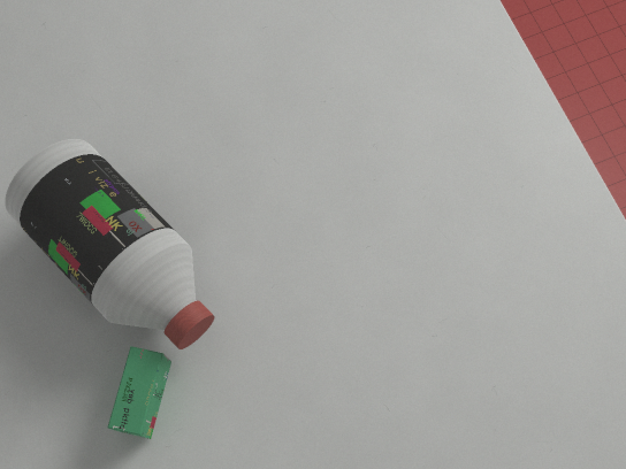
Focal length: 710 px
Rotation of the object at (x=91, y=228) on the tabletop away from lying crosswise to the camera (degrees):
45
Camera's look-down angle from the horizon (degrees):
70
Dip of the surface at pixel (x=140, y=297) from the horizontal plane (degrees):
43
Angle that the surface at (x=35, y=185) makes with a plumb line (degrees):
72
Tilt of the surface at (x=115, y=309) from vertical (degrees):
25
